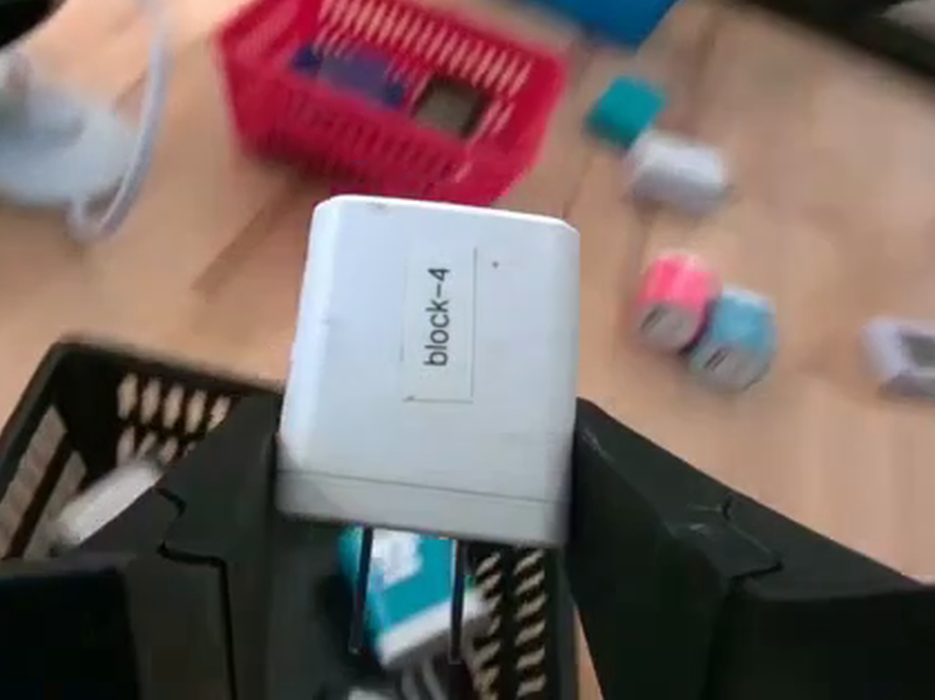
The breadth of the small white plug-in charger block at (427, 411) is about 3.6cm.
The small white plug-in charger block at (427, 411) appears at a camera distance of 8.8cm.
